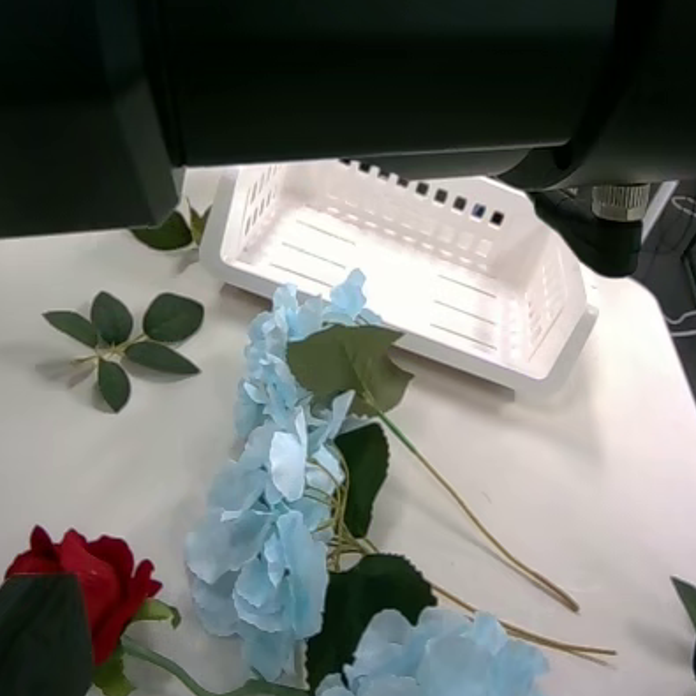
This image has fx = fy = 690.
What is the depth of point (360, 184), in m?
0.866
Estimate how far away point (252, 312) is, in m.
0.646
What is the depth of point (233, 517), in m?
0.380
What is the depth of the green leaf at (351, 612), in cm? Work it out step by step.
Physical span ≈ 7.0 cm
Edge pixels: (308, 642), (415, 569)
Span in pixels = √((415 - 308)² + (642 - 569)²) = 130 px
Depth = focal length × physical span / span in pixels = 690 × 7.0 / 130 = 37.2 cm
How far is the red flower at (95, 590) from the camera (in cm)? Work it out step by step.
Physical span ≈ 6.5 cm
Edge pixels: (30, 538), (132, 619)
Span in pixels = √((132 - 30)² + (619 - 538)²) = 130 px
Depth = focal length × physical span / span in pixels = 690 × 6.5 / 130 = 34.5 cm
